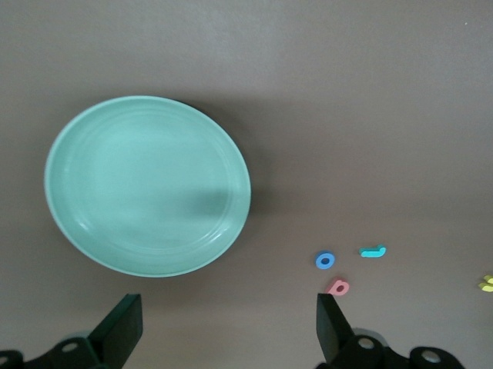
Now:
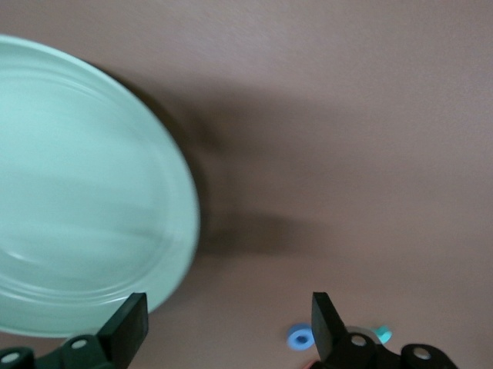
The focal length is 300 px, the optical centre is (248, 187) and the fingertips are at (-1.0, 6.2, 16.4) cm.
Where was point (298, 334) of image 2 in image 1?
[322, 257]
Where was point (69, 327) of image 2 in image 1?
[174, 269]
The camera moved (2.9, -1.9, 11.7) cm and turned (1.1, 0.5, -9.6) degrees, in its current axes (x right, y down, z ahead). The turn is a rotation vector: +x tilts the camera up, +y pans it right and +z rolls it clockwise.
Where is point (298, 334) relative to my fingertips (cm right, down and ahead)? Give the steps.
Same point in image 1: (322, 257)
Lens distortion: small
Corrected for the turn = (322, 257) rotated by (-1.1, -0.5, 9.6) degrees = (306, 274)
Shift in y = 274 - 334 = -60 px
Pixels from centre = 274 - 187 = 87 px
Depth = (focal length * move down - pixels from centre * move ahead) / shift = (300 * (-1.9) - 87 * 11.7) / (-60) = (-570 - 1017.9) / (-60) = -1587.9 / (-60) = 26.5 cm
Right of the camera = (x - centre x) * depth / focal length = (298 - 248) * 26.5 / 300 = 4.4 cm
Down from the camera = (y - centre y) * depth / focal length = (334 - 187) * 26.5 / 300 = 13.0 cm
From the fingertips = (right, down, depth) - fingertips = (4.4, 13.0, 26.5) - (-1.0, 6.2, 16.4) = (5.4, 6.8, 10.1) cm
If I closed now, would that point be between the fingertips? no
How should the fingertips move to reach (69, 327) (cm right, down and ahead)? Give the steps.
Same point in image 1: (174, 269)
Lens distortion: small
Corrected for the turn = (174, 269) rotated by (-1.1, -0.5, 9.6) degrees = (158, 262)
Shift in x = 158 - 69 = 89 px
Pixels from centre = 158 - 248 = -90 px
Depth = (focal length * move right - pixels from centre * move ahead) / shift = (300 * 2.9 - (-90) * 11.7) / 89 = (870 - (-1053)) / 89 = 1923 / 89 = 21.6 cm
Right of the camera ~ -13.1 cm
Down from the camera ~ 10.2 cm
From the fingertips = (right, down, depth) - fingertips = (-13.1, 10.2, 21.6) - (-1.0, 6.2, 16.4) = (-12.1, 4.0, 5.2) cm
If I closed now, would that point be between the fingertips? no
